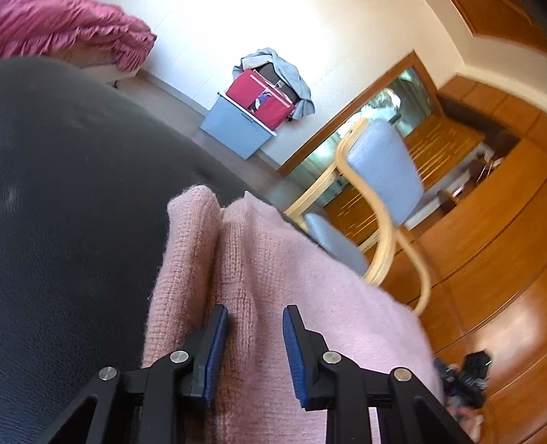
(1) What distance separates pixel (107, 178) from the camera?
[A] 0.123 metres [B] 0.177 metres
Solution: A
(2) Is pixel (105, 249) at less than 0.063 metres from the camera?
[A] Yes [B] No
Solution: B
(3) dist pixel (151, 83) to pixel (62, 236)?
[A] 1.196 metres [B] 4.248 metres [C] 2.254 metres [D] 0.634 metres
Solution: C
